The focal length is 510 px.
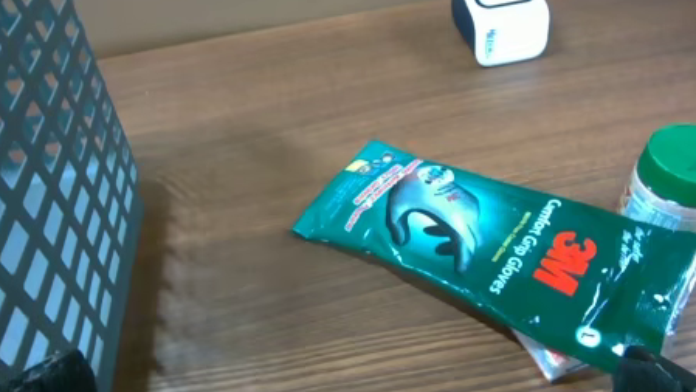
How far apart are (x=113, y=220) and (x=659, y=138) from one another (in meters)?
0.417

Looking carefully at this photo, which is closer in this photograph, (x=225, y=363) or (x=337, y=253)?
(x=225, y=363)

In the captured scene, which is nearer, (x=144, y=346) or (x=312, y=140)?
(x=144, y=346)

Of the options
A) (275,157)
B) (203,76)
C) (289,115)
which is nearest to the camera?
(275,157)

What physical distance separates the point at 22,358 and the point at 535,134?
1.503 feet

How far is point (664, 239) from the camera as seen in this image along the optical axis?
358mm

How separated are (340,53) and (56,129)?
0.407 meters

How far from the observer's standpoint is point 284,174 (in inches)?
19.97

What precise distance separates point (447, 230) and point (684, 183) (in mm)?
166

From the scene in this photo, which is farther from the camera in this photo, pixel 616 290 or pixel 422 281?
pixel 422 281

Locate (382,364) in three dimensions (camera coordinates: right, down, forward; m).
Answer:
(0.025, 0.121, 0.359)

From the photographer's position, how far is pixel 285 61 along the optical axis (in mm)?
653

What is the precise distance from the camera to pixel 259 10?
0.705 metres

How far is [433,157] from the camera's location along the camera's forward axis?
1.639 feet

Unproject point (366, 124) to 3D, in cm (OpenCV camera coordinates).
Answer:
(2.0, -7.7, 54.6)

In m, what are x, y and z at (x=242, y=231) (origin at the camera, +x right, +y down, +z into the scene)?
(-0.096, 0.033, 0.461)

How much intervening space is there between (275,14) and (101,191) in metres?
0.433

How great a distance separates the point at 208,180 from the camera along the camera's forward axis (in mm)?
512

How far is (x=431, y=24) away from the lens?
26.70 inches

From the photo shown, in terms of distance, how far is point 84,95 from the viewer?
1.182 ft

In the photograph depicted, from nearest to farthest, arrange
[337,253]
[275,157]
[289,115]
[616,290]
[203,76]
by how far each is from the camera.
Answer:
[616,290] → [337,253] → [275,157] → [289,115] → [203,76]

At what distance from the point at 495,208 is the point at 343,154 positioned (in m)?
0.175

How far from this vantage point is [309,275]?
0.420 m
